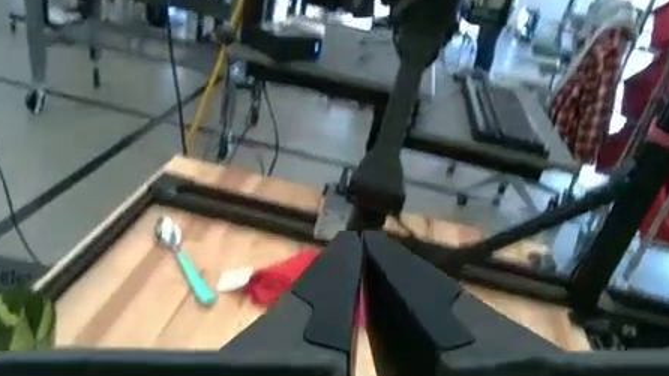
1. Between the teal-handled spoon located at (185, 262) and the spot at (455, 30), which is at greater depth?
The teal-handled spoon located at (185, 262)
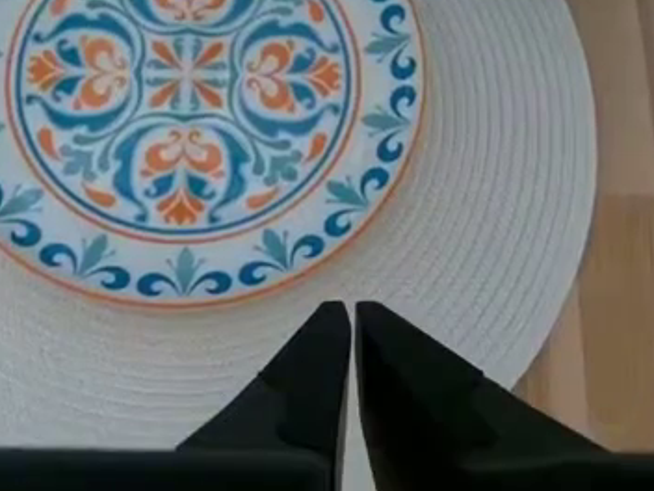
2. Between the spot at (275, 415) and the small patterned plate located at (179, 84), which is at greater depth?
The small patterned plate located at (179, 84)
